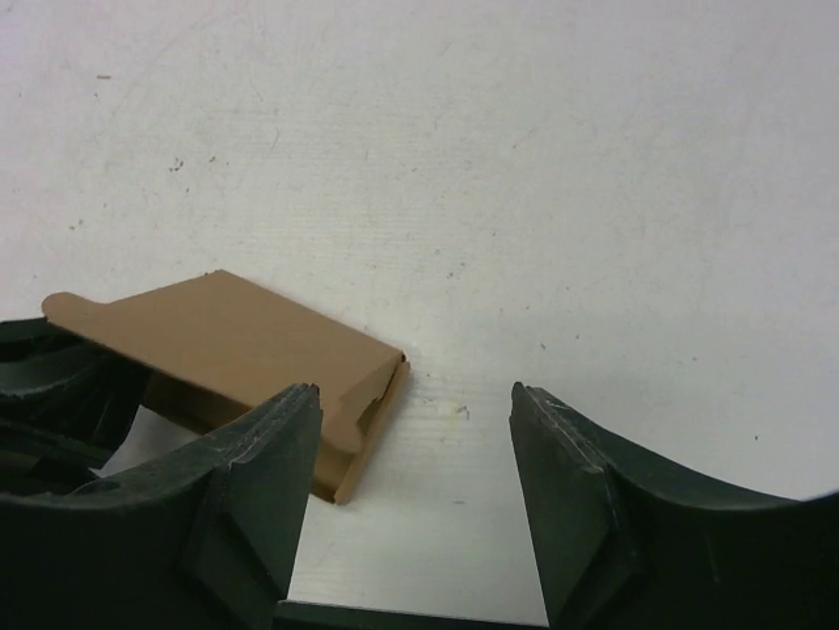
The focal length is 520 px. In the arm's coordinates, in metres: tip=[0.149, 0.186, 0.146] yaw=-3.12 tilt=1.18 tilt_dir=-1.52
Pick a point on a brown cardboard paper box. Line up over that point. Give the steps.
Brown cardboard paper box: at (226, 341)
Spot straight below the gripper: (428, 427)
Error right in the picture ≈ -0.092 m
Error up in the picture ≈ 0.033 m
Picture right, in the arm's axes = (cos(yaw), sin(yaw)) = (cos(-3.12), sin(-3.12)) = (-1.000, -0.022)
Picture up, in the arm's axes = (-sin(yaw), cos(yaw)) = (0.022, -1.000)
Move = error right * picture right + error up * picture up = -0.092 * (-1.000, -0.022) + 0.033 * (0.022, -1.000) = (0.093, -0.031) m
Goal = tip + move = (0.149, 0.186) + (0.093, -0.031) = (0.242, 0.155) m
Distance to move = sqrt(0.093^2 + (-0.031)^2) = 0.098 m
Lined up to begin with (within 0.02 m)? 0.098 >= 0.02, so no
